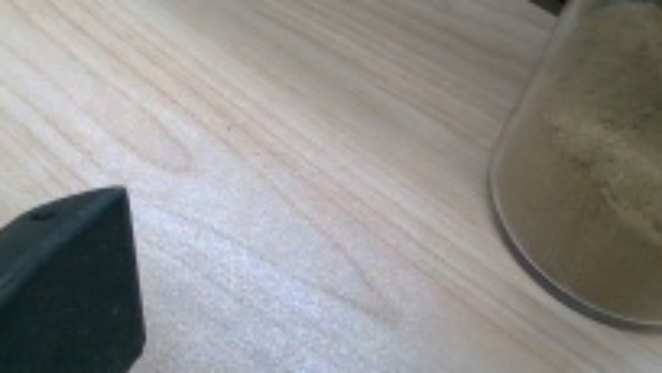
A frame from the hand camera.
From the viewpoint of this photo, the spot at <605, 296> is 5.2 inches away.
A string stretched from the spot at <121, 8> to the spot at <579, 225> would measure 4.7 inches.
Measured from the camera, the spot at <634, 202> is 4.6 inches away.
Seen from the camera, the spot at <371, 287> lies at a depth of 5.4 inches.
